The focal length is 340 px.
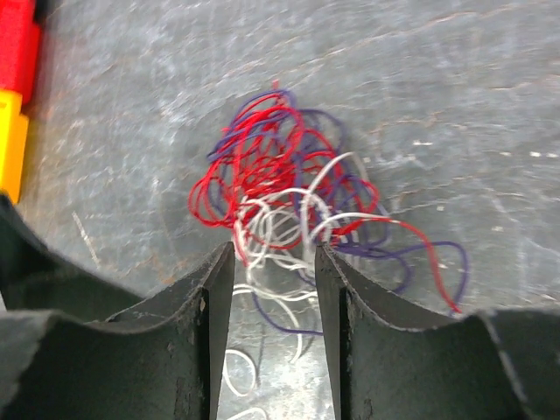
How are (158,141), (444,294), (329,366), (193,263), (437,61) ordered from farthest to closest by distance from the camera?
(158,141) > (193,263) > (437,61) > (444,294) > (329,366)

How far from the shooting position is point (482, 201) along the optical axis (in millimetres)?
188

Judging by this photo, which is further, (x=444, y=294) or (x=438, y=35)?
(x=438, y=35)

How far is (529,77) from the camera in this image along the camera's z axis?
7.50 inches

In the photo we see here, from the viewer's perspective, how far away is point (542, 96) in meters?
0.186

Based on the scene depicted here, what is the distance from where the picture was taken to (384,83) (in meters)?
0.224

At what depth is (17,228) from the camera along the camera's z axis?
0.605 ft

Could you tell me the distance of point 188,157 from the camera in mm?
279

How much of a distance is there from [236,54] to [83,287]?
0.207 meters

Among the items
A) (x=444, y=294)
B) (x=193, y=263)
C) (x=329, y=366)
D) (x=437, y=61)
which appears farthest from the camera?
(x=193, y=263)

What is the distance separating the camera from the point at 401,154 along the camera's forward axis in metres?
0.211

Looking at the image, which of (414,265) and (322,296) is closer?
(322,296)

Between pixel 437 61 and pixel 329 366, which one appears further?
pixel 437 61

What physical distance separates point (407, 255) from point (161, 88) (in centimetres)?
25.1

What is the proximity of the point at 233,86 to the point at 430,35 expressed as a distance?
146 millimetres

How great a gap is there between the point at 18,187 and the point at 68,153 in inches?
2.94

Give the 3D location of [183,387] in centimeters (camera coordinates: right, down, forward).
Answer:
(-2.0, 3.7, 7.0)

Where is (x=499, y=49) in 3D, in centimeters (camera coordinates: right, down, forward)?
(13.1, -9.5, 20.0)

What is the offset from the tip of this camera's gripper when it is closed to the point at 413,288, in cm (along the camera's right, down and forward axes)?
(7.9, 2.6, 4.4)

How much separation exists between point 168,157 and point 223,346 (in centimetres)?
20.5

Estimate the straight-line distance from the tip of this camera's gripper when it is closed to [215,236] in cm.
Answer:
11.3

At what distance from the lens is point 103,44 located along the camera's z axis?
1.167 ft

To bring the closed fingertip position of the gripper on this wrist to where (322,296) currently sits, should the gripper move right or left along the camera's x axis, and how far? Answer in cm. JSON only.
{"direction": "right", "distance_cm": 1.9}

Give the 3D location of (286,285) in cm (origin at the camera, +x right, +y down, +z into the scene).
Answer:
(0.5, 4.9, 22.4)

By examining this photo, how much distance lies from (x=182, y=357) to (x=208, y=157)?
8.25 inches

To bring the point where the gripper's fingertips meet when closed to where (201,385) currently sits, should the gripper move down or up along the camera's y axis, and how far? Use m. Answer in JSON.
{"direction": "down", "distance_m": 0.026}

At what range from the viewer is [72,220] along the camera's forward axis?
1.055ft
